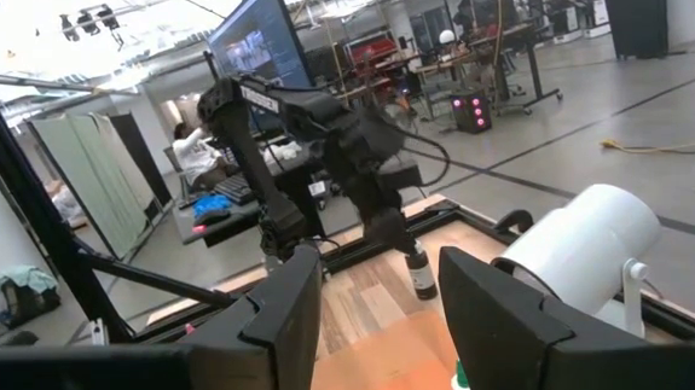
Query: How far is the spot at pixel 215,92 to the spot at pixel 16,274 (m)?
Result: 4.14 metres
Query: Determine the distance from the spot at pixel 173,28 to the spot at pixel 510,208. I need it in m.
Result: 4.13 metres
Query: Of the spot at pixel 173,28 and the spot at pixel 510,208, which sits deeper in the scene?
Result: the spot at pixel 173,28
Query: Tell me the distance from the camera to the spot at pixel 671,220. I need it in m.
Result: 2.12 metres
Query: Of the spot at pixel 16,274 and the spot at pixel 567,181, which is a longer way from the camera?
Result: the spot at pixel 16,274
